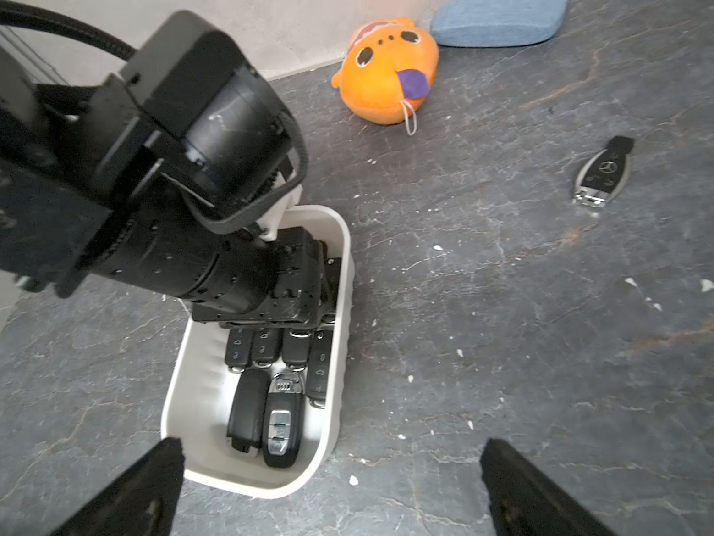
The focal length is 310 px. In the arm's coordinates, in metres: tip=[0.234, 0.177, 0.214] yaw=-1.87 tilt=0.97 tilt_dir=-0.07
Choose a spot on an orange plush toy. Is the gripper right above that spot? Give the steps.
Orange plush toy: at (385, 77)
Going straight down, the gripper lands at: (411, 448)
Offset right in the picture ≈ 0.014 m, after correcting for the viewing angle (in raw pixels, the point is left of the landing spot)
Offset up in the picture ≈ 0.341 m
Picture right, in the arm's axes = (cos(yaw), sin(yaw)) = (cos(-1.87), sin(-1.87)) = (-0.295, -0.956)
Picture up, in the arm's axes = (-sin(yaw), cos(yaw)) = (0.956, -0.295)
Move = offset right × picture right + offset up × picture up = 0.014 × (-0.295, -0.956) + 0.341 × (0.956, -0.295) = (0.322, -0.114) m
New position = tip + move = (0.234, 0.177) + (0.322, -0.114) = (0.556, 0.063) m
Length of the move = √(0.322² + (-0.114)²) = 0.342 m
Lined up (within 0.02 m)? 0.342 ≥ 0.02, so no
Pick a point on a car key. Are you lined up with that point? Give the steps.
Car key: at (284, 408)
Going straight down, the gripper lands at: (411, 448)
Offset right in the picture ≈ -0.115 m
Offset up in the picture ≈ 0.030 m
Picture right, in the arm's axes = (cos(yaw), sin(yaw)) = (cos(-1.87), sin(-1.87)) = (-0.295, -0.956)
Picture up, in the arm's axes = (-sin(yaw), cos(yaw)) = (0.956, -0.295)
Move = offset right × picture right + offset up × picture up = -0.115 × (-0.295, -0.956) + 0.030 × (0.956, -0.295) = (0.063, 0.101) m
New position = tip + move = (0.234, 0.177) + (0.063, 0.101) = (0.297, 0.278) m
Length of the move = √(0.063² + 0.101²) = 0.119 m
Lined up (within 0.02 m)? 0.119 ≥ 0.02, so no
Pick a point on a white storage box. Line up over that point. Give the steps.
White storage box: at (220, 467)
Going straight down, the gripper lands at: (411, 448)
Offset right in the picture ≈ -0.165 m
Offset up in the picture ≈ -0.017 m
Picture right, in the arm's axes = (cos(yaw), sin(yaw)) = (cos(-1.87), sin(-1.87)) = (-0.295, -0.956)
Picture up, in the arm's axes = (-sin(yaw), cos(yaw)) = (0.956, -0.295)
Move = offset right × picture right + offset up × picture up = -0.165 × (-0.295, -0.956) + (-0.017) × (0.956, -0.295) = (0.032, 0.163) m
New position = tip + move = (0.234, 0.177) + (0.032, 0.163) = (0.266, 0.340) m
Length of the move = √(0.032² + 0.163²) = 0.166 m
Already lined up (within 0.02 m)? 0.166 ≥ 0.02, so no
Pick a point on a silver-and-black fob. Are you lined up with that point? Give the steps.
Silver-and-black fob: at (602, 178)
Going straight down, the gripper lands at: (411, 448)
Offset right in the picture ≈ 0.198 m
Offset up in the picture ≈ 0.212 m
Picture right, in the arm's axes = (cos(yaw), sin(yaw)) = (cos(-1.87), sin(-1.87)) = (-0.295, -0.956)
Picture up, in the arm's axes = (-sin(yaw), cos(yaw)) = (0.956, -0.295)
Move = offset right × picture right + offset up × picture up = 0.198 × (-0.295, -0.956) + 0.212 × (0.956, -0.295) = (0.144, -0.252) m
New position = tip + move = (0.234, 0.177) + (0.144, -0.252) = (0.378, -0.075) m
Length of the move = √(0.144² + (-0.252)²) = 0.290 m
Lined up (within 0.02 m)? 0.290 ≥ 0.02, so no
